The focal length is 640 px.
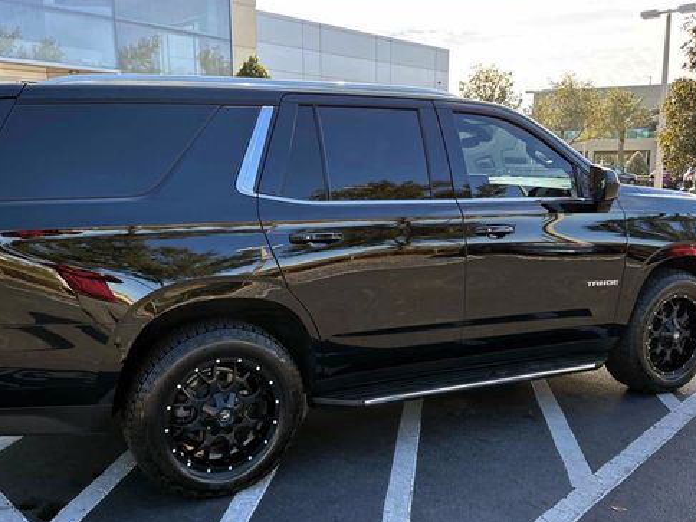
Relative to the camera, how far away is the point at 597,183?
400 centimetres

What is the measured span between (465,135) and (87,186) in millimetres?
2111

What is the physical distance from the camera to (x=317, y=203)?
10.7ft

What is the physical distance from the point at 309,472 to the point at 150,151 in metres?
1.86

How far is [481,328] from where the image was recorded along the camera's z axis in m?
3.74

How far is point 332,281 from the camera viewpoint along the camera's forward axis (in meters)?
3.24

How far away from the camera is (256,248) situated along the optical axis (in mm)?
3042

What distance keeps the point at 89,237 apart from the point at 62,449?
1.63 m

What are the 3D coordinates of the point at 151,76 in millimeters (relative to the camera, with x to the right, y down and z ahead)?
(-993, -929, 3238)

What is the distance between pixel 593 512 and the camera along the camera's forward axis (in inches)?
120

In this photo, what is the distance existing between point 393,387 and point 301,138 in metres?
1.42

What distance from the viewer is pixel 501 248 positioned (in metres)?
3.69

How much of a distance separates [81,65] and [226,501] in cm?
1031

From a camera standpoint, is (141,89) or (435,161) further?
(435,161)

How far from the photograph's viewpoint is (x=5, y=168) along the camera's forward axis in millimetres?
2706

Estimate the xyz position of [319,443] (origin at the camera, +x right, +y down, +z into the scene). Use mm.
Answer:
(-168, 1094, 3792)

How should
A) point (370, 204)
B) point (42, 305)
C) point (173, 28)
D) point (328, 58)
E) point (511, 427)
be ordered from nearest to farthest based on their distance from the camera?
1. point (42, 305)
2. point (370, 204)
3. point (511, 427)
4. point (173, 28)
5. point (328, 58)

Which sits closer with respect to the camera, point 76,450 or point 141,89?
point 141,89

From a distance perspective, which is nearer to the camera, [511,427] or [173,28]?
[511,427]

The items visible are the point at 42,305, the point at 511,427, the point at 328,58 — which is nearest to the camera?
the point at 42,305

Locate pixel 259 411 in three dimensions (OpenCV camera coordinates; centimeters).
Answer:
(-45, 77, 322)

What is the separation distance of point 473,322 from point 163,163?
192 centimetres

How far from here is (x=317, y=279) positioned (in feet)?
10.5
